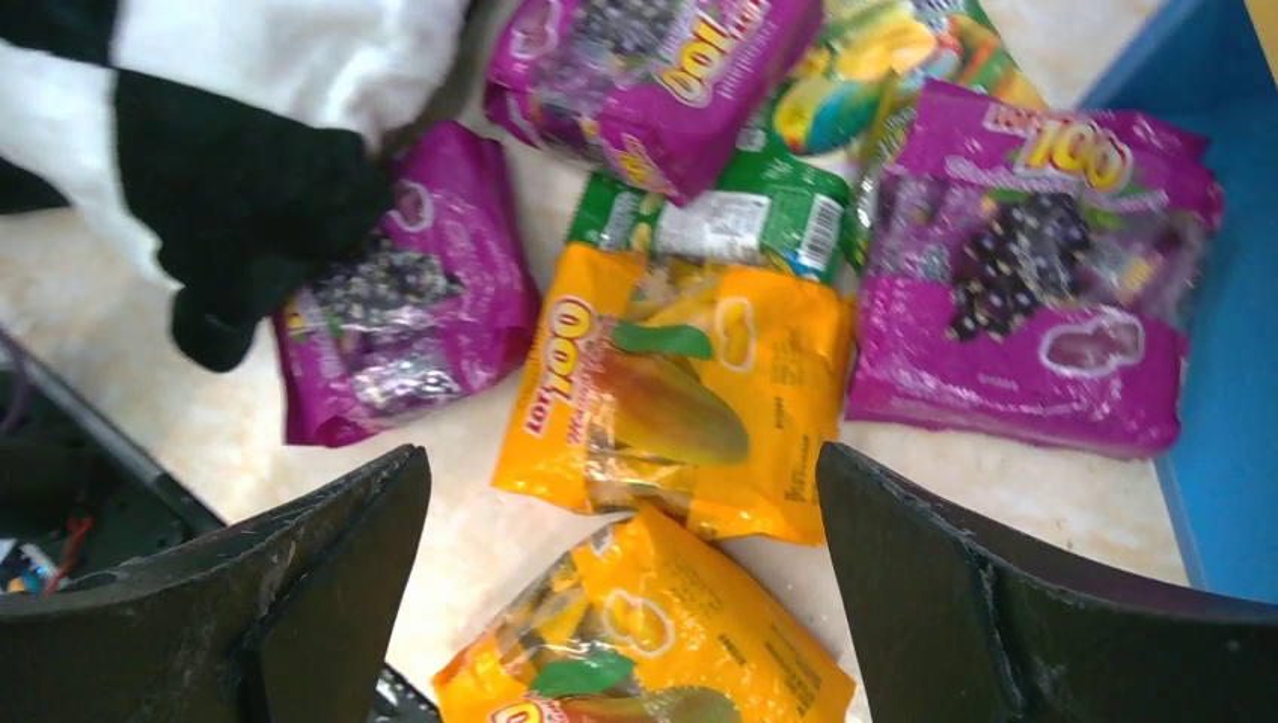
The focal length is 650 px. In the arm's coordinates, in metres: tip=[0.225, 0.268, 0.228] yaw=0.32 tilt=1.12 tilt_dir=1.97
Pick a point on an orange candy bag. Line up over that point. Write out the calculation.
Orange candy bag: pixel (680, 390)
Where the gripper would land: (684, 492)
Error right in the image: about -0.001 m
Error up in the image: about 0.046 m
Image right, in the arm's axes = (cos(yaw), sin(yaw)) = (cos(0.32), sin(0.32)) = (0.949, 0.315)
Image up, in the arm's axes = (-sin(yaw), cos(yaw)) = (-0.315, 0.949)
Move = error right * image right + error up * image up = -0.001 * (0.949, 0.315) + 0.046 * (-0.315, 0.949) = (-0.015, 0.043) m
Goal = tip + move = (0.225, 0.268) + (-0.015, 0.043) = (0.210, 0.311) m
Length of the move = sqrt((-0.015)^2 + 0.043^2) = 0.046 m
Lined up before the move (within 0.02 m)? 0.046 >= 0.02, so no
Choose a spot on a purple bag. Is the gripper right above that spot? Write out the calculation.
Purple bag: pixel (406, 332)
Where the gripper would land: (684, 492)
Error right in the image: about -0.148 m
Error up in the image: about 0.086 m
Image right, in the arm's axes = (cos(yaw), sin(yaw)) = (cos(0.32), sin(0.32)) = (0.949, 0.315)
Image up, in the arm's axes = (-sin(yaw), cos(yaw)) = (-0.315, 0.949)
Move = error right * image right + error up * image up = -0.148 * (0.949, 0.315) + 0.086 * (-0.315, 0.949) = (-0.168, 0.035) m
Goal = tip + move = (0.225, 0.268) + (-0.168, 0.035) = (0.057, 0.303) m
Length of the move = sqrt((-0.168)^2 + 0.035^2) = 0.172 m
Lined up (within 0.02 m)? 0.172 >= 0.02, so no
